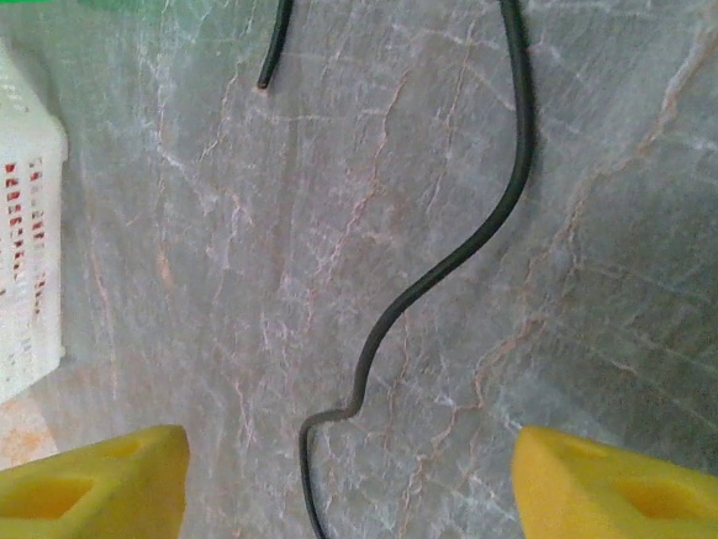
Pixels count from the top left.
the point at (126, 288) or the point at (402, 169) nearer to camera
The point at (402, 169)

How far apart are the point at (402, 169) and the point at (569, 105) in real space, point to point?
4.3 centimetres

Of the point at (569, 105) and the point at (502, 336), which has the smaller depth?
The point at (569, 105)

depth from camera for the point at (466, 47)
10.3 centimetres

